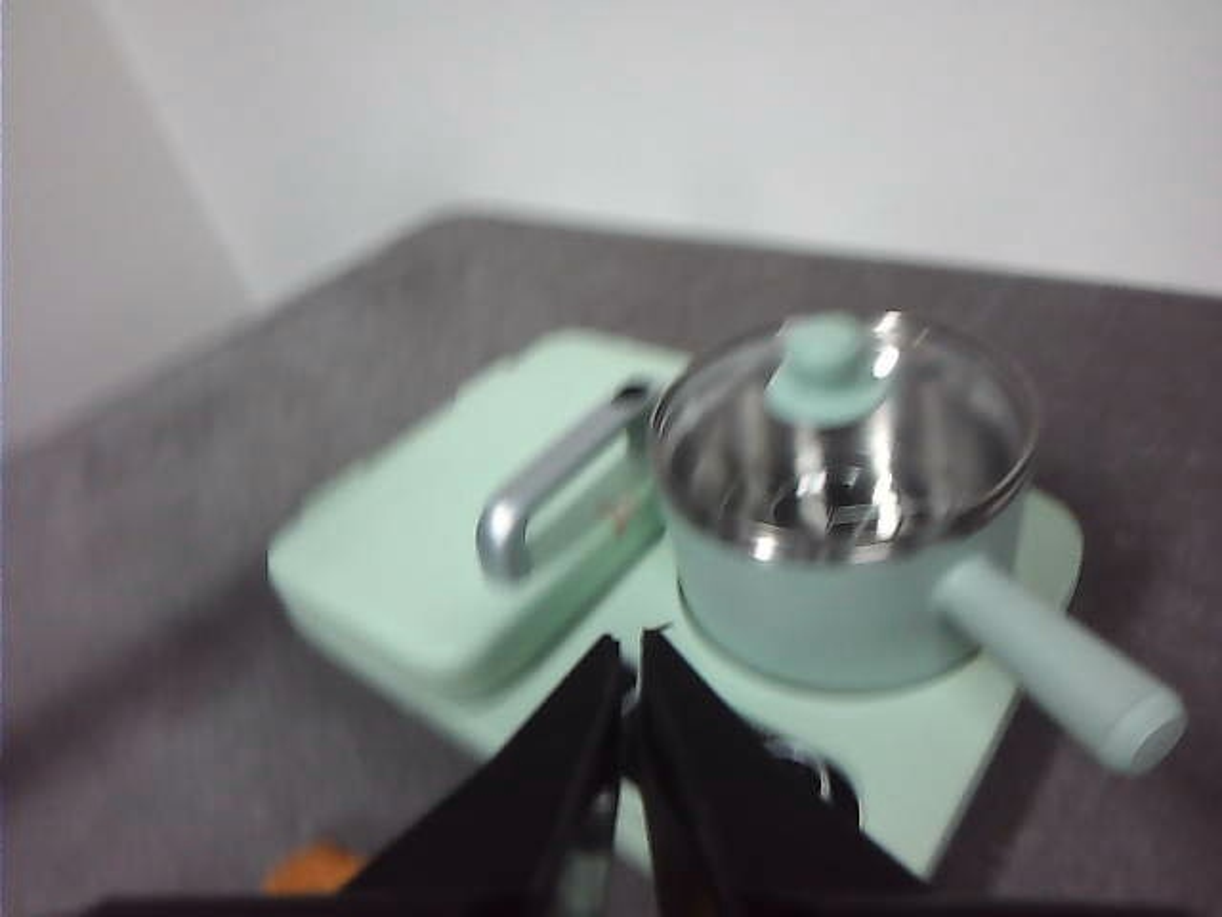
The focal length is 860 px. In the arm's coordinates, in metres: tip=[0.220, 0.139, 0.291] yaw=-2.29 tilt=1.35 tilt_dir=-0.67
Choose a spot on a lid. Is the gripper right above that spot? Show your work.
Lid: at (766, 438)
Going straight down, the gripper lands: below the picture
Gap right in the picture ≈ 0.040 m
Gap up in the picture ≈ 0.266 m
Picture right, in the arm's axes = (cos(yaw), sin(yaw)) = (cos(-2.29), sin(-2.29)) = (-0.659, -0.752)
Picture up, in the arm's axes = (-sin(yaw), cos(yaw)) = (0.752, -0.659)
Move = gap right × picture right + gap up × picture up = 0.040 × (-0.659, -0.752) + 0.266 × (0.752, -0.659) = (0.174, -0.205) m
Goal = tip + move = (0.220, 0.139) + (0.174, -0.205) = (0.394, -0.066) m
Distance to move = √(0.174² + (-0.205)²) = 0.269 m
Lined up (within 0.02 m)? 0.269 ≥ 0.02, so no
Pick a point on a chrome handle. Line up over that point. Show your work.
Chrome handle: at (510, 507)
Going straight down, the gripper lands: below the picture
Gap right in the picture ≈ -0.081 m
Gap up in the picture ≈ 0.226 m
Picture right, in the arm's axes = (cos(yaw), sin(yaw)) = (cos(-2.29), sin(-2.29)) = (-0.659, -0.752)
Picture up, in the arm's axes = (-sin(yaw), cos(yaw)) = (0.752, -0.659)
Move = gap right × picture right + gap up × picture up = -0.081 × (-0.659, -0.752) + 0.226 × (0.752, -0.659) = (0.223, -0.088) m
Goal = tip + move = (0.220, 0.139) + (0.223, -0.088) = (0.443, 0.051) m
Distance to move = √(0.223² + (-0.088)²) = 0.240 m
Lined up before moving (within 0.02 m)? 0.240 ≥ 0.02, so no
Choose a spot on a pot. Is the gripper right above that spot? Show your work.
Pot: at (837, 459)
Going straight down, the gripper lands: below the picture
Gap right in the picture ≈ 0.071 m
Gap up in the picture ≈ 0.256 m
Picture right, in the arm's axes = (cos(yaw), sin(yaw)) = (cos(-2.29), sin(-2.29)) = (-0.659, -0.752)
Picture up, in the arm's axes = (-sin(yaw), cos(yaw)) = (0.752, -0.659)
Move = gap right × picture right + gap up × picture up = 0.071 × (-0.659, -0.752) + 0.256 × (0.752, -0.659) = (0.146, -0.222) m
Goal = tip + move = (0.220, 0.139) + (0.146, -0.222) = (0.366, -0.083) m
Distance to move = √(0.146² + (-0.222)²) = 0.266 m
Lined up (within 0.02 m)? 0.266 ≥ 0.02, so no
